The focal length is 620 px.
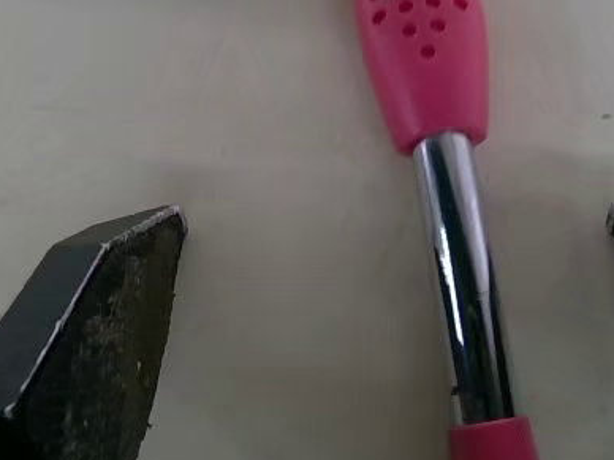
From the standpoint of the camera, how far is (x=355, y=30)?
0.377 feet

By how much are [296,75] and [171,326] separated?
49mm

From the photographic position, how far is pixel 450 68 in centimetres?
9.9

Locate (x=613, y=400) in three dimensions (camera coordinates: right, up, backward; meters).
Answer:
(0.046, -0.026, -0.092)

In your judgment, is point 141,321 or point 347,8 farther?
point 347,8

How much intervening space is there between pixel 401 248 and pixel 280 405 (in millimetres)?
31

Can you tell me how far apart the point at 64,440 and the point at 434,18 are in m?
0.081

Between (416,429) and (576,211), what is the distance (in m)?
0.044

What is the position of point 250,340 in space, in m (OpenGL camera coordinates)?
(-0.009, -0.017, -0.098)

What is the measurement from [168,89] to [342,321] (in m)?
0.052

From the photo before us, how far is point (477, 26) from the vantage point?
10.2 cm

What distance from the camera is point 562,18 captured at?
0.111 meters

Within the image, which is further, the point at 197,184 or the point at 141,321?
the point at 197,184

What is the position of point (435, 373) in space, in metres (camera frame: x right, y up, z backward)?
(0.020, -0.022, -0.095)

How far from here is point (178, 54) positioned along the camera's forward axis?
11.5 cm

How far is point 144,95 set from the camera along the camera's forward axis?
4.43 inches

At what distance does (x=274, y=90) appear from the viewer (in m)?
0.111

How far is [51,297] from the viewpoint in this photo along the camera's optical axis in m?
0.067

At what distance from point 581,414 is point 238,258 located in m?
0.058

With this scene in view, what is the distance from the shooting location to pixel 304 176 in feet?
0.348

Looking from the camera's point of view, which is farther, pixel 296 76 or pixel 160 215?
pixel 296 76
